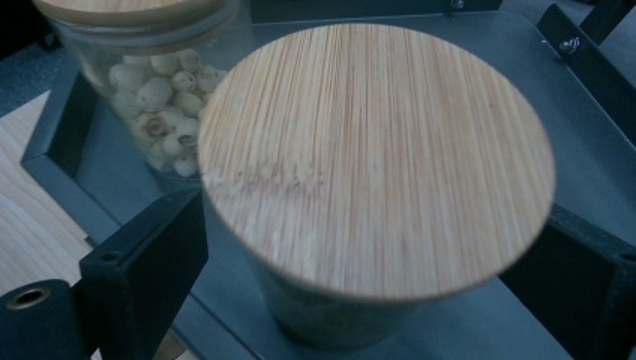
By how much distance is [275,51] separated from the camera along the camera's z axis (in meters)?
0.085

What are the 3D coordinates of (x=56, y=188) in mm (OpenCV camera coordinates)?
(-110, 4, 136)

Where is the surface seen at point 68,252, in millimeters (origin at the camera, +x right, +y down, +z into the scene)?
(-193, 57, 251)

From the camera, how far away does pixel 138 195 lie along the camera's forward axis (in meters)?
0.157

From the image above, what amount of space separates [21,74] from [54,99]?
1.364 m

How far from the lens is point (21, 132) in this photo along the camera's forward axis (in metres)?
0.311

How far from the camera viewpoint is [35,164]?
0.141 metres

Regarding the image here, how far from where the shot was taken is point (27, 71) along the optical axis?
1134mm

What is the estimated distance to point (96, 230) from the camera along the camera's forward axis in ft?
0.384

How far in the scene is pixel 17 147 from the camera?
0.302m

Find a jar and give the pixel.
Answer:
(375, 180)

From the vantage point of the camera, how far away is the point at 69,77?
0.164 meters
